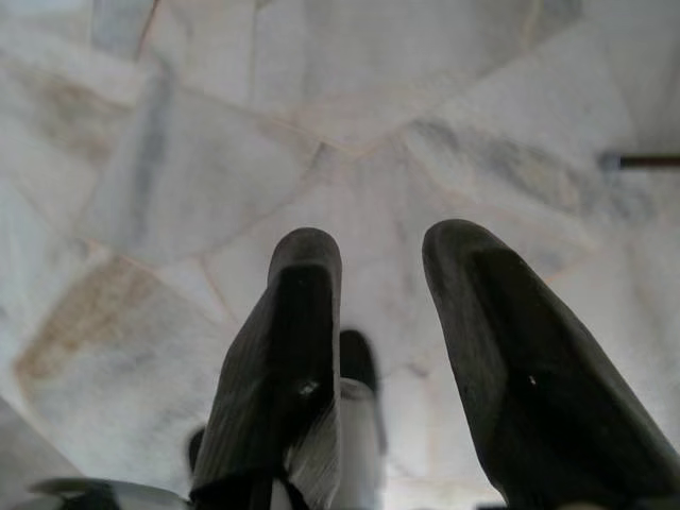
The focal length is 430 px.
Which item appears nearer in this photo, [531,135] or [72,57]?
[531,135]

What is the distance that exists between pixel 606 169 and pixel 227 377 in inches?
29.34

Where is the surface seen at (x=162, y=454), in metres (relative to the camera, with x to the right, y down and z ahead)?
(-0.276, 0.320, 0.666)

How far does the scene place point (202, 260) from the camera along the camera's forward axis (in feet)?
2.29

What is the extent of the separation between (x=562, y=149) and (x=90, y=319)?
2.668ft

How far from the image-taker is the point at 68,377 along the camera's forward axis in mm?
701

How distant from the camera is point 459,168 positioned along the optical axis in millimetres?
677

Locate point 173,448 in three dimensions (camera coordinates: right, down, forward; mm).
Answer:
(-257, 311, 665)

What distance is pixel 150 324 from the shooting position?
2.278 ft

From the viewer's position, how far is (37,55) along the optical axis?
83.6cm

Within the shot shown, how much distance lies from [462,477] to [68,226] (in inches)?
29.90

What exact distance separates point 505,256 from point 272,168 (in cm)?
66.3

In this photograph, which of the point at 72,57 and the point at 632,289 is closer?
the point at 632,289

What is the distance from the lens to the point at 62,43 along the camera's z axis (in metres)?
0.83

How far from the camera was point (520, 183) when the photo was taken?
0.66 meters

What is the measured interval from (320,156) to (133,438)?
1.774 ft

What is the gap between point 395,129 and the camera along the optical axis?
2.287ft

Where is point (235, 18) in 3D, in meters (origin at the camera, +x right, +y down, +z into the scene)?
(-0.185, -0.417, 0.767)

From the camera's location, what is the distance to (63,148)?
0.79m

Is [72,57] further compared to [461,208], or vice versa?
[72,57]

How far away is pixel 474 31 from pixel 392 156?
264 millimetres
